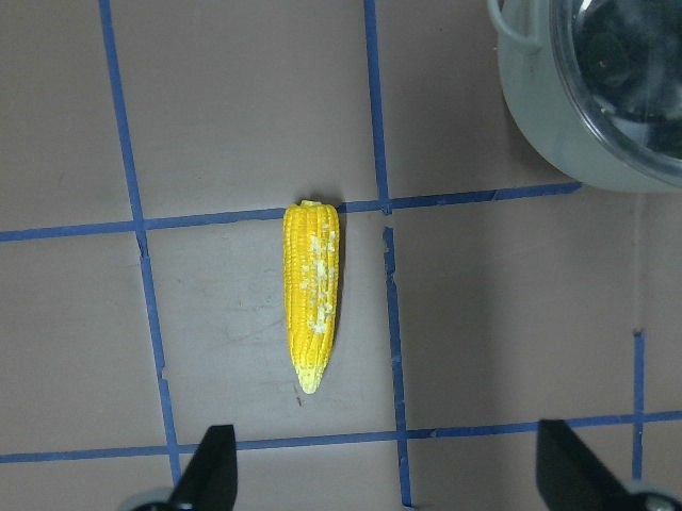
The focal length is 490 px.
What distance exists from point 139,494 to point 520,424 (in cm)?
41.0

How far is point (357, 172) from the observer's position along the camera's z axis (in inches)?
18.27

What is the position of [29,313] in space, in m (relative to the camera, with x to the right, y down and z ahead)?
(-0.320, 0.060, 0.496)

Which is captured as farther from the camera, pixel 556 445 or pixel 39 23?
pixel 39 23

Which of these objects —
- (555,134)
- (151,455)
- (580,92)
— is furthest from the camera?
(151,455)

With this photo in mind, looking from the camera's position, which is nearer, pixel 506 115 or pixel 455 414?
pixel 506 115

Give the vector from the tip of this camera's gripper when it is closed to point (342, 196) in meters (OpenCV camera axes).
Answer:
(-0.015, -0.114, 0.308)

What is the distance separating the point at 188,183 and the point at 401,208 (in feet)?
0.67

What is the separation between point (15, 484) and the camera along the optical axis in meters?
0.53

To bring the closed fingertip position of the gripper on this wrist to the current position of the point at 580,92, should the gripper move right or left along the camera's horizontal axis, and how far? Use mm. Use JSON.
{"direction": "right", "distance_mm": 136}

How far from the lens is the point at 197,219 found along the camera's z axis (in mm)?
476

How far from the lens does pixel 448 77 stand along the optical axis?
1.467ft

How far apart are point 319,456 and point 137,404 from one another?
19.6 cm

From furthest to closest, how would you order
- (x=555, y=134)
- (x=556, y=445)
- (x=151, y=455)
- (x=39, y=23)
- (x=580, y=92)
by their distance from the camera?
(x=151, y=455) → (x=39, y=23) → (x=555, y=134) → (x=580, y=92) → (x=556, y=445)

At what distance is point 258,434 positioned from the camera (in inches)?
20.19

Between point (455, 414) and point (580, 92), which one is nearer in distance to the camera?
point (580, 92)

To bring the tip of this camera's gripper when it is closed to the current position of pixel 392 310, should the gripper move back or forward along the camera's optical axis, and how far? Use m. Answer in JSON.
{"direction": "forward", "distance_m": 0.326}

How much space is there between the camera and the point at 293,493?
52.3 cm

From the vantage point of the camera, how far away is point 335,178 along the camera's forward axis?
46.6 centimetres

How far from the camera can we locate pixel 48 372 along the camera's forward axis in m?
0.51

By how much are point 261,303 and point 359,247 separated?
0.369 feet

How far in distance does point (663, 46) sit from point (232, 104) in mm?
364

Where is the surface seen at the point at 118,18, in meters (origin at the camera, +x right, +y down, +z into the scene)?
(-0.206, -0.215, 0.446)

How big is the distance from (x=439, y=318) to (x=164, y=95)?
0.34m

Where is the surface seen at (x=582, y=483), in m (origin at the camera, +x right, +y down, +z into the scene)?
(0.056, 0.055, 0.117)

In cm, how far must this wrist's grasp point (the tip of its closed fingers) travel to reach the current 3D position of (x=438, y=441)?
38.2

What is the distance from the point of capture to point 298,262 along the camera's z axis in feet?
1.43
